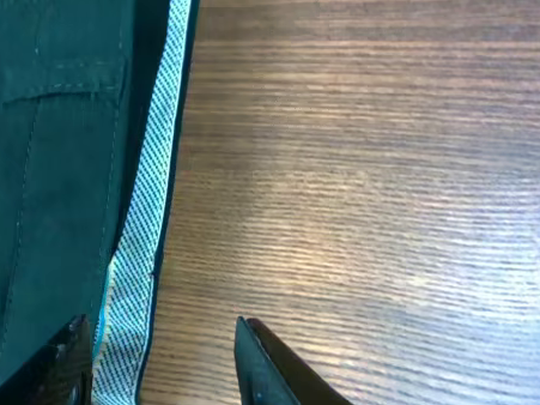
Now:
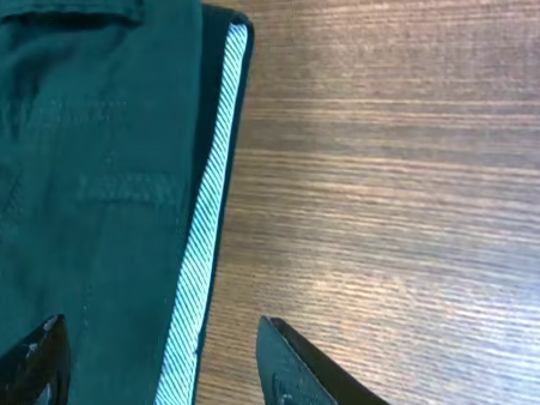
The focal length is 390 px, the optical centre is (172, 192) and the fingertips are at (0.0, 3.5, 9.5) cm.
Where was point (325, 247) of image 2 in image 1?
[285, 145]
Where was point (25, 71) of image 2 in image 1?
out of view
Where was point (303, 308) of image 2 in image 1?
[262, 213]
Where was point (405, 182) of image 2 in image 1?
[371, 66]
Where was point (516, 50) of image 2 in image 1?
out of view
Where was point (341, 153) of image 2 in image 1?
[302, 38]
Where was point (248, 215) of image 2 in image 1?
[202, 115]
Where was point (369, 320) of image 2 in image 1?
[332, 220]
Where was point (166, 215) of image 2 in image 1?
[103, 105]
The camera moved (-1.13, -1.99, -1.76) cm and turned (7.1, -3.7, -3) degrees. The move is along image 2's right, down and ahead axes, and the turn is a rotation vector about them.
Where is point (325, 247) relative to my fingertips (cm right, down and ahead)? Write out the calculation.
Match in image 1: (285, 145)
Lens distortion: small
Without the rotation = (285, 145) rotated by (-7.1, 3.7, 3) degrees = (313, 200)
Shift in y = 200 - 247 = -47 px
Pixels from centre = 200 - 192 = 8 px
Depth = (focal length × move down - pixels from centre × move ahead) / shift = (390 × (-1.99) - 8 × (-1.76)) / (-47) = (-776.1 - (-14.08)) / (-47) = -762.02 / (-47) = 16.2 cm
Right of the camera = (x - centre x) × depth / focal length = (325 - 172) × 16.2 / 390 = 6.4 cm
Down from the camera = (y - centre y) × depth / focal length = (247 - 192) × 16.2 / 390 = 2.3 cm
From the fingertips = (right, down, depth) - fingertips = (6.4, 2.3, 16.2) - (0.0, 3.5, 9.5) = (6.4, -1.2, 6.7) cm
Between the fingers? no
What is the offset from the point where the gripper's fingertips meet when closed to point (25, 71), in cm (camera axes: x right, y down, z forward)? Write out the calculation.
Match in image 1: out of view, so can't triangulate
Estimated depth ≈ 18.1 cm
Right of the camera = (x - centre x) × depth / focal length = (25 - 172) × 18.1 / 390 = -6.8 cm
Down from the camera = (y - centre y) × depth / focal length = (71 - 192) × 18.1 / 390 = -5.6 cm
From the fingertips = (right, down, depth) - fingertips = (-6.8, -5.6, 18.1) - (0.0, 3.5, 9.5) = (-6.8, -9.1, 8.6) cm
Between the fingers? no
